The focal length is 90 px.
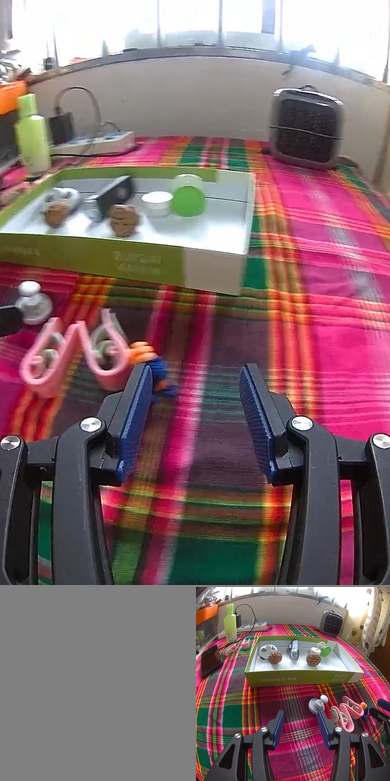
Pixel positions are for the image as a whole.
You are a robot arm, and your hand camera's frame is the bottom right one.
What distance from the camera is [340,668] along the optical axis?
216 millimetres

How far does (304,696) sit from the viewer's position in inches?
5.93

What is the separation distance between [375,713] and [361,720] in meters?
0.03

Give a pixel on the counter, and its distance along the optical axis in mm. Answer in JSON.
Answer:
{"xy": [226, 706], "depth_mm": 120}

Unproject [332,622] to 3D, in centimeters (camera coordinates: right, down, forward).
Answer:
(19.0, -30.9, 35.4)

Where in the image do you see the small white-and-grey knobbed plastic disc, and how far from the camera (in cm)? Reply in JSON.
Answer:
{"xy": [316, 705], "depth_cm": 12.5}

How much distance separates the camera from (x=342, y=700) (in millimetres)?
151

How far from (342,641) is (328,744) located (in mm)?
492

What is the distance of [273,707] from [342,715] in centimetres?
10.6

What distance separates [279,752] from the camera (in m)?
0.09

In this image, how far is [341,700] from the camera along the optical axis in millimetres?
152

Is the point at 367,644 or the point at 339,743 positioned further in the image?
the point at 367,644

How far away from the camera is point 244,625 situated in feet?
1.15

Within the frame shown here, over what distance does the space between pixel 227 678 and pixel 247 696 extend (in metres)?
0.07

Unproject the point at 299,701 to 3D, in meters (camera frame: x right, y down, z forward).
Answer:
(0.010, 0.027, 0.144)

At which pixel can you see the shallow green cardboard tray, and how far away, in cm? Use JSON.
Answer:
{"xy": [301, 679], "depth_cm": 15.3}

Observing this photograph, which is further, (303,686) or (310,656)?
(310,656)

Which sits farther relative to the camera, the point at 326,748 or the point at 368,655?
the point at 368,655

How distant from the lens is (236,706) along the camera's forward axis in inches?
4.88

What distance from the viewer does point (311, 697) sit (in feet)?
0.49
